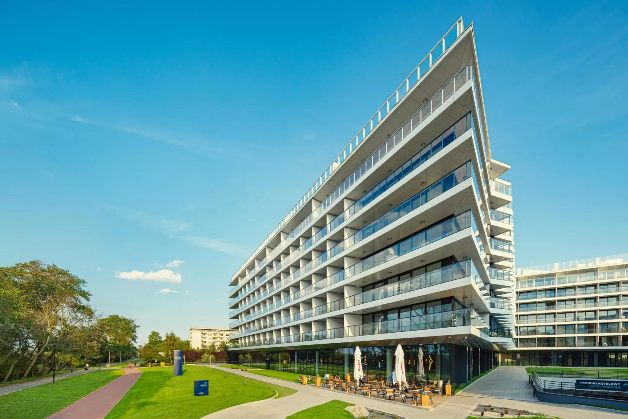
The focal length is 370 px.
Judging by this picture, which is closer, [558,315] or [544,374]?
[544,374]

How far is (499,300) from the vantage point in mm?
35938

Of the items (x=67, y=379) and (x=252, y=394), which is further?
(x=67, y=379)

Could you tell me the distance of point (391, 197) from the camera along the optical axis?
27172mm

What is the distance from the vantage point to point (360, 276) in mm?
29609

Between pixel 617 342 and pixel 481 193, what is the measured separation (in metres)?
49.9

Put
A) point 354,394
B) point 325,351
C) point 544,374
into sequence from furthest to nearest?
point 325,351, point 544,374, point 354,394

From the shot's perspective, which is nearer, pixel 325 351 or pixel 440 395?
pixel 440 395

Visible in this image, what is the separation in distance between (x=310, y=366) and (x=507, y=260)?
26.6 m

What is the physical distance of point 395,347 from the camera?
28375 mm

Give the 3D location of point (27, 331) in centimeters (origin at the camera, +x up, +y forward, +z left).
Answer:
(-1489, 4497, 3492)

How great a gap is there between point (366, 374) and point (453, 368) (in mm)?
8322

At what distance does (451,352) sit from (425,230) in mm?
8503

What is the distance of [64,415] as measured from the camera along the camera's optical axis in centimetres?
1981

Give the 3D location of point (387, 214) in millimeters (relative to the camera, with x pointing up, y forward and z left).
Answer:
(-357, 26719, -5353)

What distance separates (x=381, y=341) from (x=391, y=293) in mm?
4797

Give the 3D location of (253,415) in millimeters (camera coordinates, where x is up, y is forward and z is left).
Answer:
(-10045, 17953, 2964)

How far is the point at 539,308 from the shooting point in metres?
67.8

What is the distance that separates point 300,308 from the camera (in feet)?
148

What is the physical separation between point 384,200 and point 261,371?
3619 cm

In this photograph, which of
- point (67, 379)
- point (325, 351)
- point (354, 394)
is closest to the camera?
point (354, 394)

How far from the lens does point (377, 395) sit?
23.8 metres

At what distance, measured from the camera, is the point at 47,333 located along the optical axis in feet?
162
